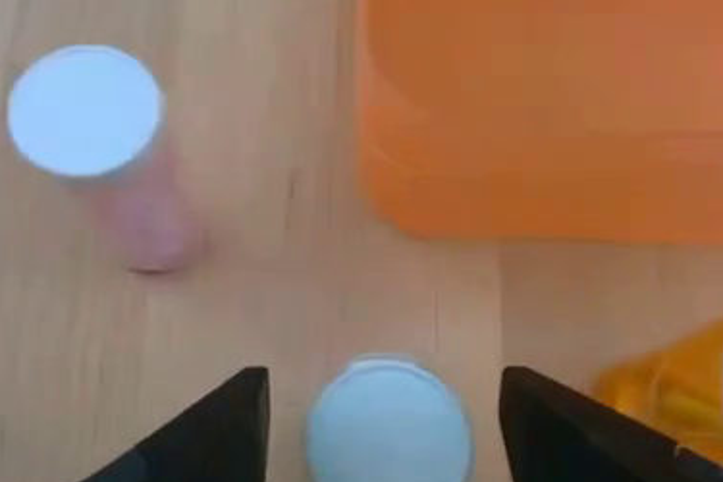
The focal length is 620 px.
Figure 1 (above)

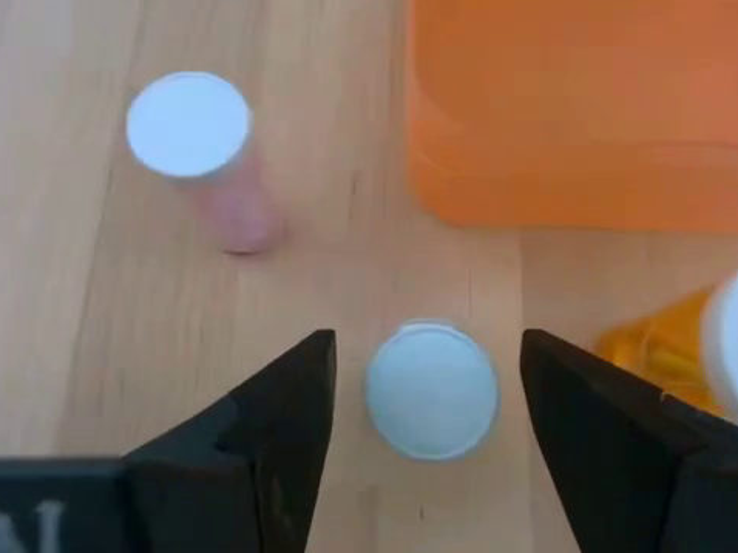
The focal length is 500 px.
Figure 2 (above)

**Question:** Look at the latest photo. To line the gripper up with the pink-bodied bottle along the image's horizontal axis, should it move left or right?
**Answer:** left

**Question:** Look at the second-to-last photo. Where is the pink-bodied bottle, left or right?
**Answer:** left

